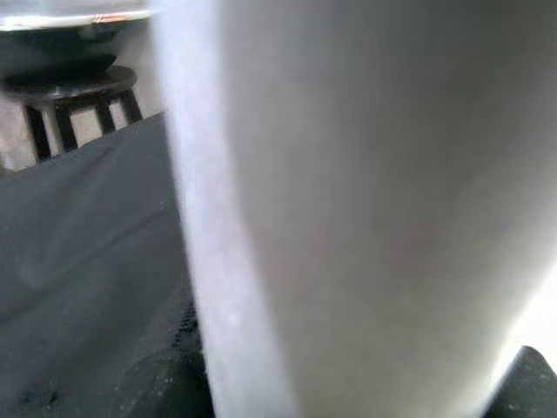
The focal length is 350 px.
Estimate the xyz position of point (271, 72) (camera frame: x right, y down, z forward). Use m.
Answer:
(-0.002, -0.024, 0.064)

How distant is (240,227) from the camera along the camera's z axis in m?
0.06

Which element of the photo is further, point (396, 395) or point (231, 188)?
point (231, 188)

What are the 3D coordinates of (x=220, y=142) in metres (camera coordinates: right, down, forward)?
(-0.014, -0.015, 0.083)

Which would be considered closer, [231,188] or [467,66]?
[467,66]

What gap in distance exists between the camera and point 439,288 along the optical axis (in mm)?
48

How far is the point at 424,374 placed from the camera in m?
0.05

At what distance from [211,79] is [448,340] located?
7.3 centimetres

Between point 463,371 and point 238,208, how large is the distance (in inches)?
1.76

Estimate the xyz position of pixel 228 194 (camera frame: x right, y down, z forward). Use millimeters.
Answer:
(-11, -3, 76)

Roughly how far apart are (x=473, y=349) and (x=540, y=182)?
0.03 m

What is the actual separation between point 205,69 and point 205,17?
1.2cm

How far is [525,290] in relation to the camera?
5.5 cm

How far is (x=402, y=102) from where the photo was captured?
5.0 cm

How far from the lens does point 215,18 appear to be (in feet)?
0.27

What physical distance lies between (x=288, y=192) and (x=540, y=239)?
4.0 cm

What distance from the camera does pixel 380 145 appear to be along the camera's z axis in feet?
0.17

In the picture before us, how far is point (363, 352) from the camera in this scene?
4.9 cm

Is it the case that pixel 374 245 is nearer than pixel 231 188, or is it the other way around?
pixel 374 245

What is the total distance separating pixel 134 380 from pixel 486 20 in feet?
0.26

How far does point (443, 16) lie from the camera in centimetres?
4.8
